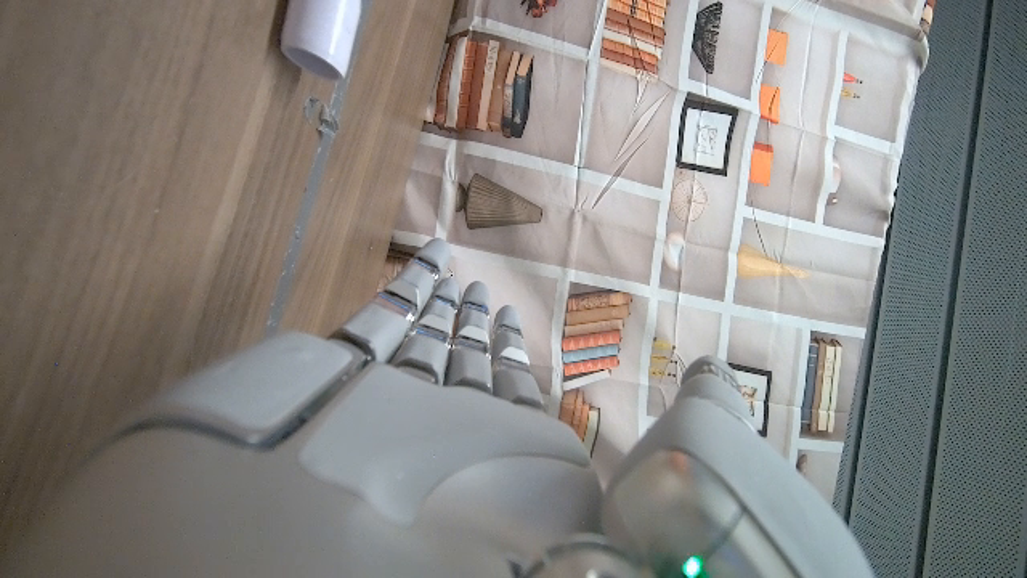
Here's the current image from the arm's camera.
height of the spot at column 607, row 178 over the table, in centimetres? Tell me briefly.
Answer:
It's 29.6 centimeters up.
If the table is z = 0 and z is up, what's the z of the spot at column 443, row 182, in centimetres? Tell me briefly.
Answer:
It's 5.0 centimeters up.
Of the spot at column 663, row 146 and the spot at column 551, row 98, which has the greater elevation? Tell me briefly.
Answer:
It's the spot at column 663, row 146.
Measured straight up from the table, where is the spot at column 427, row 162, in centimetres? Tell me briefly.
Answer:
Its height is 2.0 centimeters.
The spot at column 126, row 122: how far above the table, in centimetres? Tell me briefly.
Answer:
It's 0.0 centimeters up.
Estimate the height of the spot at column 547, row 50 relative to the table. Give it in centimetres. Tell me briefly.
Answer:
It's 15.4 centimeters up.
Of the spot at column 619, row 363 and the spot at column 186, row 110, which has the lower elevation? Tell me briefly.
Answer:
It's the spot at column 186, row 110.
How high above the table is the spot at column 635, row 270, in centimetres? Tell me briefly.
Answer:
Its height is 37.9 centimeters.
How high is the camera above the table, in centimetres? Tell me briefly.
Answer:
It's 13.9 centimeters up.
